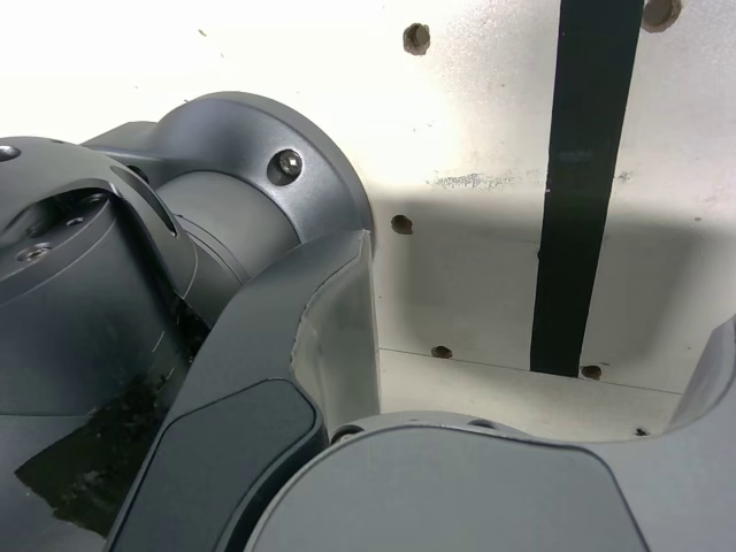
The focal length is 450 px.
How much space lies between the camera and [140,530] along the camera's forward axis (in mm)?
57

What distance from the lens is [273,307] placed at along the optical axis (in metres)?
0.09

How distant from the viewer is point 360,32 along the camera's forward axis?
0.14 metres

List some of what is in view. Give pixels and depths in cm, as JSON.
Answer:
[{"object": "narrow black strip", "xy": [581, 184], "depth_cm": 14.7}]

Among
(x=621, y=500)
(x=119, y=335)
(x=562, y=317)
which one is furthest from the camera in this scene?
(x=562, y=317)

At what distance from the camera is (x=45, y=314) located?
8.8 centimetres

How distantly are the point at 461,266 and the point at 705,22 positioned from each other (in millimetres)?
103

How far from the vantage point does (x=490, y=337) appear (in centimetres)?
19.9

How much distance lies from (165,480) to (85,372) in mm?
48

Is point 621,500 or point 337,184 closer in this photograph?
point 621,500

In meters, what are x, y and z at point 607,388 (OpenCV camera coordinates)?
(0.106, 0.049, 0.194)

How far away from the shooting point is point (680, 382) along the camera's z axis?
18.0 cm

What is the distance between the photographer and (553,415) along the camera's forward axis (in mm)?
215

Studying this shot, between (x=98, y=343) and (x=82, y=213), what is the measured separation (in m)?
0.03

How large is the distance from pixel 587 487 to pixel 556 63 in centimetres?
11.9

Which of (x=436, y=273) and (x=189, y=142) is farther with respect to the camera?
(x=436, y=273)

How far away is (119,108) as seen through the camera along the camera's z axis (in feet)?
0.62

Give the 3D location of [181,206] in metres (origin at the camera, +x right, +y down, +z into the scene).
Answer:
(-0.060, -0.023, 0.145)
